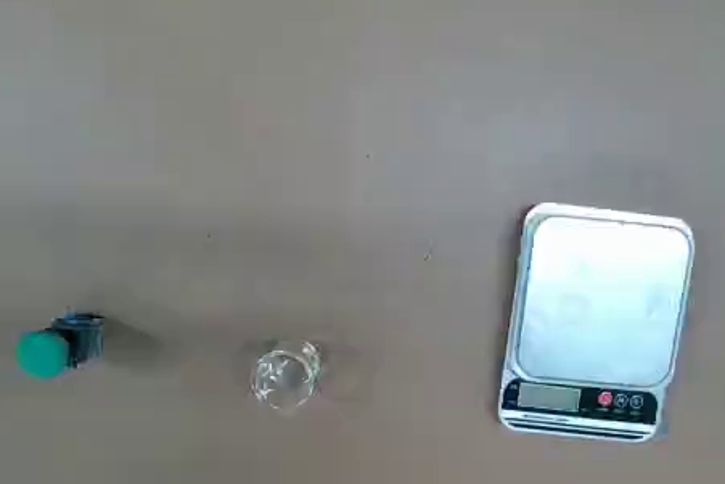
(1) Which of the green button at (42,348) or the scale at (602,283) would throw a shadow covering more area if both stood equally far from a single light?
Solution: the scale
(2) Would someone be mistaken to describe the green button at (42,348) as bigger than the scale at (602,283)?
Solution: yes
